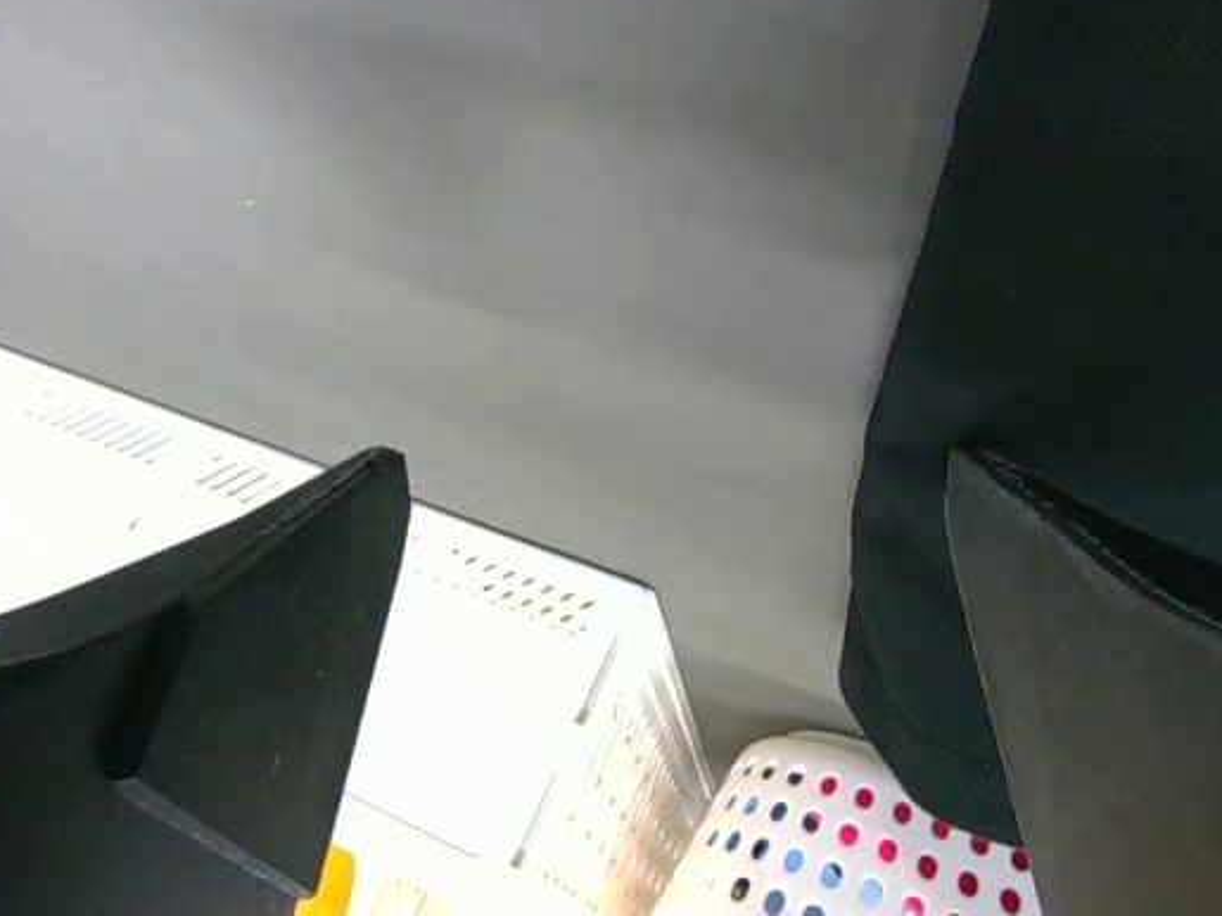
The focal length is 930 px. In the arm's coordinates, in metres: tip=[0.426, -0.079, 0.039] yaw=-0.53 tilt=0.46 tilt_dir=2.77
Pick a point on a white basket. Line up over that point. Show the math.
White basket: pixel (525, 774)
Spot straight below the gripper: (726, 369)
Error right in the picture ≈ -0.026 m
Error up in the picture ≈ -0.120 m
Picture right, in the arm's axes = (cos(yaw), sin(yaw)) = (cos(-0.53), sin(-0.53)) = (0.863, -0.506)
Picture up, in the arm's axes = (-sin(yaw), cos(yaw)) = (0.506, 0.863)
Move = error right × picture right + error up × picture up = -0.026 × (0.863, -0.506) + (-0.120) × (0.506, 0.863) = (-0.083, -0.090) m
Target = tip + move = (0.426, -0.079) + (-0.083, -0.090) = (0.343, -0.169) m
Distance to move = √((-0.083)² + (-0.090)²) = 0.122 m
Lined up before the move (within 0.02 m)? 0.122 ≥ 0.02, so no
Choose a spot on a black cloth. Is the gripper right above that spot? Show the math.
Black cloth: pixel (1159, 309)
Spot straight below the gripper: (726, 369)
Error right in the picture ≈ 0.053 m
Error up in the picture ≈ 0.045 m
Picture right, in the arm's axes = (cos(yaw), sin(yaw)) = (cos(-0.53), sin(-0.53)) = (0.863, -0.506)
Picture up, in the arm's axes = (-sin(yaw), cos(yaw)) = (0.506, 0.863)
Move = error right × picture right + error up × picture up = 0.053 × (0.863, -0.506) + 0.045 × (0.506, 0.863) = (0.069, 0.012) m
Target = tip + move = (0.426, -0.079) + (0.069, 0.012) = (0.495, -0.067) m
Distance to move = √(0.069² + 0.012²) = 0.070 m
Lined up (within 0.02 m)? 0.070 ≥ 0.02, so no
